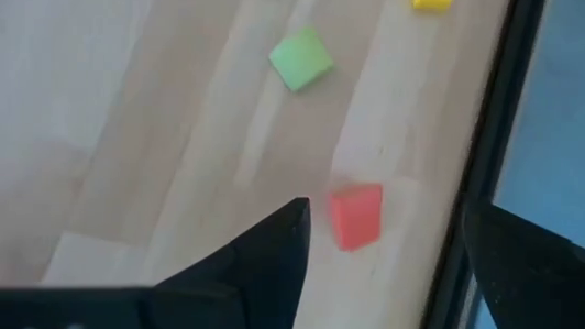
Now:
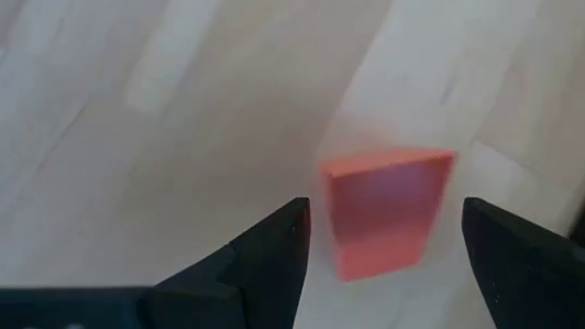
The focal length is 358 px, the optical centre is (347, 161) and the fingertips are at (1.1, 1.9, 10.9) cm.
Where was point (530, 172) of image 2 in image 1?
[425, 185]
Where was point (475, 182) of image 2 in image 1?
[399, 196]
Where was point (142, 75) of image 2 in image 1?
[243, 163]
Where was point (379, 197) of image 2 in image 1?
[354, 209]
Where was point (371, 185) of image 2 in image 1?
[350, 203]
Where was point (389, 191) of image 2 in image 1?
[357, 206]
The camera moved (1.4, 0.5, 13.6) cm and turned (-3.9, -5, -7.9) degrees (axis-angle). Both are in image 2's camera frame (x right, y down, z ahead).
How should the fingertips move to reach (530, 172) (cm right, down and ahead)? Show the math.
Match in image 1: (425, 185)
Lens distortion: small
With the camera's turn undone = (425, 185) rotated by (3.9, 5, 7.9) degrees = (456, 174)
Shift in x = 456 - 530 = -74 px
Pixels from centre = 456 - 347 = 109 px
Depth = (focal length × move right - pixels from centre × move ahead) / shift = (358 × 1.4 - 109 × 13.6) / (-74) = (501.2 - 1482.4) / (-74) = -981.2 / (-74) = 13.3 cm
Right of the camera = (x - centre x) × depth / focal length = (530 - 347) × 13.3 / 358 = 6.8 cm
Down from the camera = (y - centre y) × depth / focal length = (172 - 161) × 13.3 / 358 = 0.4 cm
From the fingertips = (right, down, depth) - fingertips = (6.8, 0.4, 13.3) - (1.1, 1.9, 10.9) = (5.7, -1.5, 2.4) cm
Between the fingers? no
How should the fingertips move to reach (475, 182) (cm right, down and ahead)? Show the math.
Match in image 1: (399, 196)
Lens distortion: small
With the camera's turn undone = (399, 196) rotated by (3.9, 5, 7.9) degrees = (427, 181)
Shift in x = 427 - 475 = -48 px
Pixels from centre = 427 - 347 = 80 px
Depth = (focal length × move right - pixels from centre × move ahead) / shift = (358 × 1.4 - 80 × 13.6) / (-48) = (501.2 - 1088) / (-48) = -586.8 / (-48) = 12.2 cm
Right of the camera = (x - centre x) × depth / focal length = (475 - 347) × 12.2 / 358 = 4.4 cm
Down from the camera = (y - centre y) × depth / focal length = (182 - 161) × 12.2 / 358 = 0.7 cm
From the fingertips = (right, down, depth) - fingertips = (4.4, 0.7, 12.2) - (1.1, 1.9, 10.9) = (3.3, -1.2, 1.3) cm
Between the fingers? no
